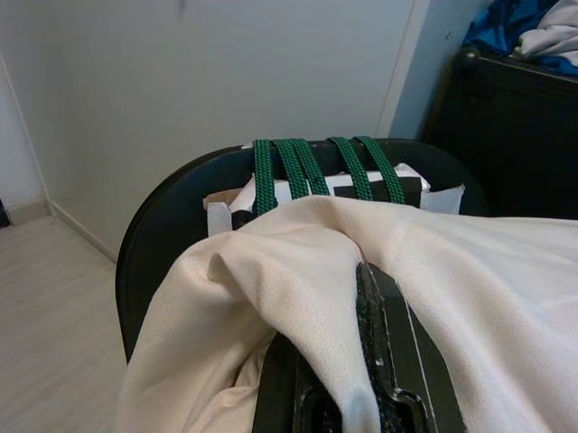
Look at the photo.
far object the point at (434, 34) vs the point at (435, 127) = point at (435, 127)
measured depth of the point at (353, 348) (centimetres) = 6.4
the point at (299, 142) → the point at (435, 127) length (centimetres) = 27.3
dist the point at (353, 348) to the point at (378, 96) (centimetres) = 42.2
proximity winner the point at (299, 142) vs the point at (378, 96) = point at (299, 142)
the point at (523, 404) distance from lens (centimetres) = 7.4
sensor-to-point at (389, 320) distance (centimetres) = 7.3
